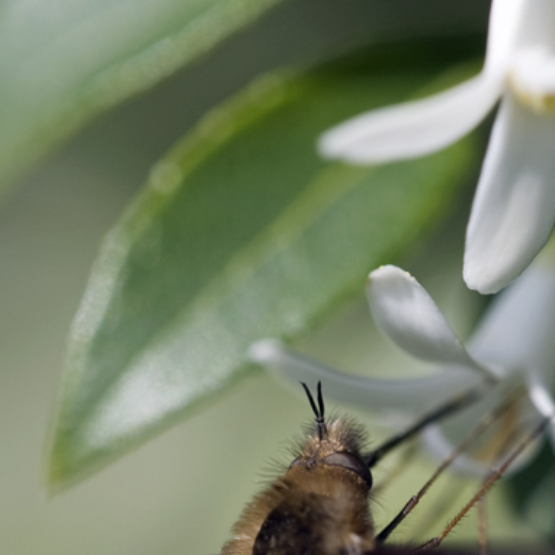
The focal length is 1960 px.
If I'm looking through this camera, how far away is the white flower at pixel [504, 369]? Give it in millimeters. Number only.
74
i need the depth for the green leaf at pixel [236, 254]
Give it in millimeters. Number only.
76
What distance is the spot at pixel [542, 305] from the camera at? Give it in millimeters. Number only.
77
